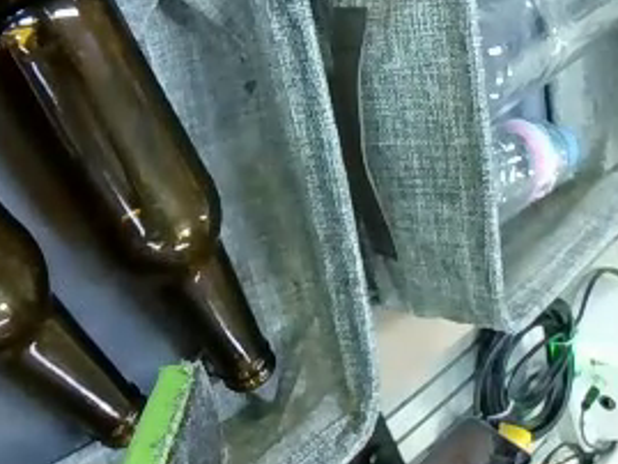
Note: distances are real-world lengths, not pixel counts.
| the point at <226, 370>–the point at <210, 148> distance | 9.9 cm |
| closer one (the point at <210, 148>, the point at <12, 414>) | the point at <12, 414> |
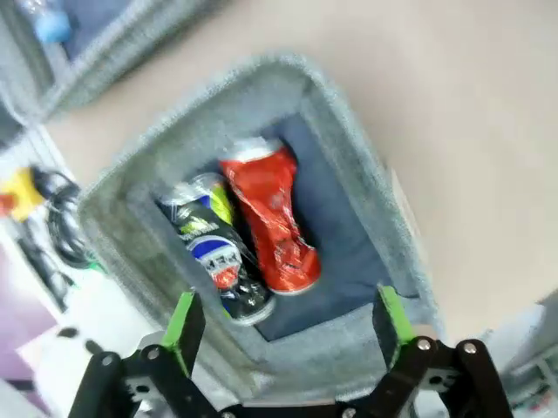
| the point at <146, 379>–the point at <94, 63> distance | 19.2 cm |
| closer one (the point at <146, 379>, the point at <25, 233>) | the point at <146, 379> |
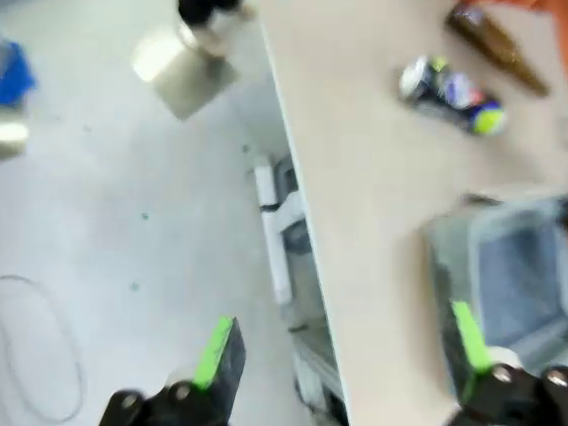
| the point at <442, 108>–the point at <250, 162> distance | 91.2 cm |
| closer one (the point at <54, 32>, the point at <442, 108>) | the point at <442, 108> |
